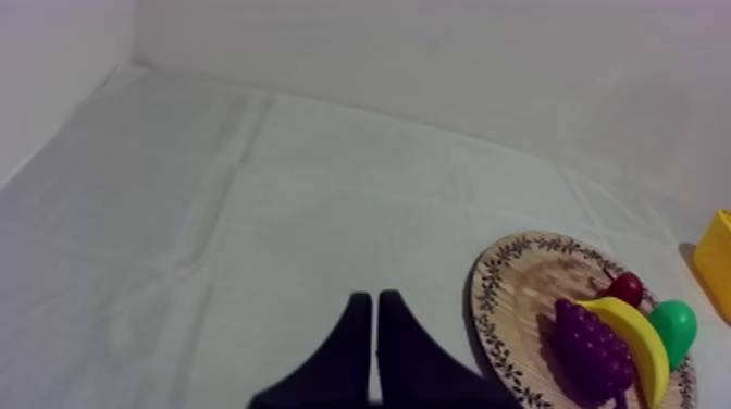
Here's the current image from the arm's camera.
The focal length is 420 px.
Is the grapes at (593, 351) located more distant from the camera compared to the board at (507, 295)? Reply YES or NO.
NO.
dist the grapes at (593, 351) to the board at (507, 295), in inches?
4.5 inches.
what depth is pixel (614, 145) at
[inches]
28.8 inches.
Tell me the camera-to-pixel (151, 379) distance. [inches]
9.8 inches.
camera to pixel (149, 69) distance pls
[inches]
24.4 inches.
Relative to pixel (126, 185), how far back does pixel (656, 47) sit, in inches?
8.9 inches.
